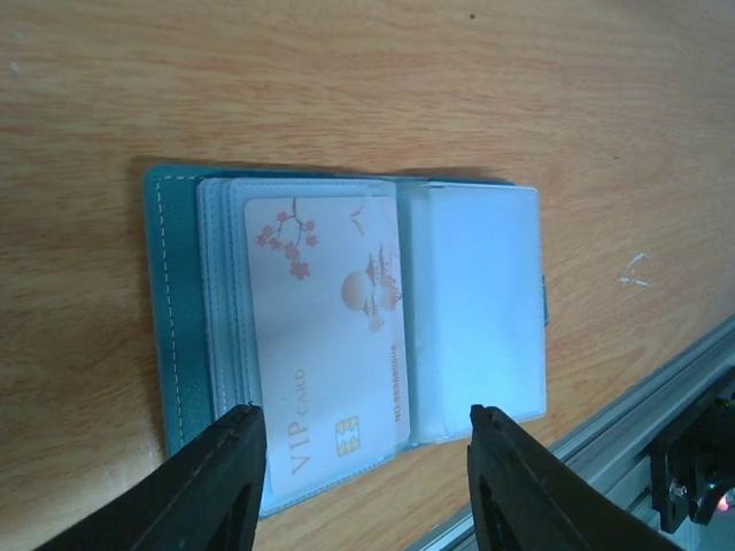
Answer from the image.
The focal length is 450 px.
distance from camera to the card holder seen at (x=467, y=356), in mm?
172 millimeters
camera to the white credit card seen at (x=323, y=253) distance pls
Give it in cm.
13.5 centimeters
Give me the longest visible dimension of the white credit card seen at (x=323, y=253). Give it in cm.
8.7 centimeters
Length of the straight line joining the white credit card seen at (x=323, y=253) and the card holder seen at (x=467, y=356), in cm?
7.5 centimeters
